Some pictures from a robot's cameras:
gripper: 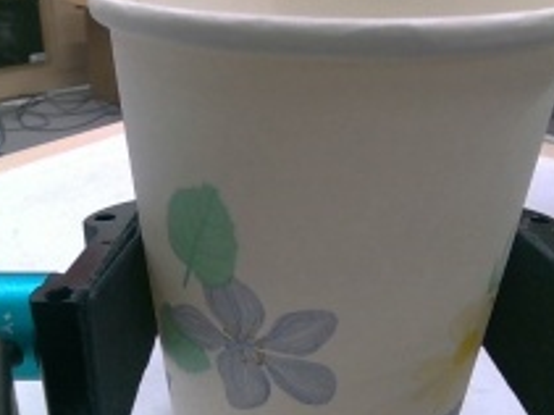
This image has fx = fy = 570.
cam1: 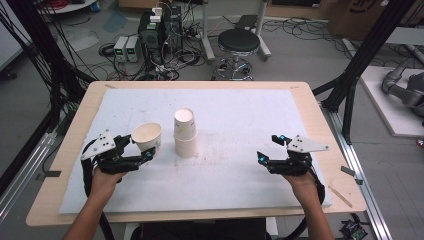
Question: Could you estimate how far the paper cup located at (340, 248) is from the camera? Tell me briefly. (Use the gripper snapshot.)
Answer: The depth is 6.8 cm.

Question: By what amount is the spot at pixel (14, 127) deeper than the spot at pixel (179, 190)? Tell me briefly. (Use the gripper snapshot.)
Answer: 221.7 cm farther.

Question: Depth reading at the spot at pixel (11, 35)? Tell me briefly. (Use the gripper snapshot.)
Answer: About 253.5 cm from the camera.

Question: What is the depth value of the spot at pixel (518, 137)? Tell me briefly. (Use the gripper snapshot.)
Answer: Somewhere near 6.9 cm.

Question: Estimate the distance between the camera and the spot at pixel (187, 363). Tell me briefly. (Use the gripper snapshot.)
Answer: It's roughly 8.6 cm from the lens.

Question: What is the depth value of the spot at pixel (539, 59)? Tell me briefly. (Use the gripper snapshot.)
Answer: About 6.3 cm.

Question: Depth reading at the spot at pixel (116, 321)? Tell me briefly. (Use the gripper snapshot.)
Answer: 8.0 cm.

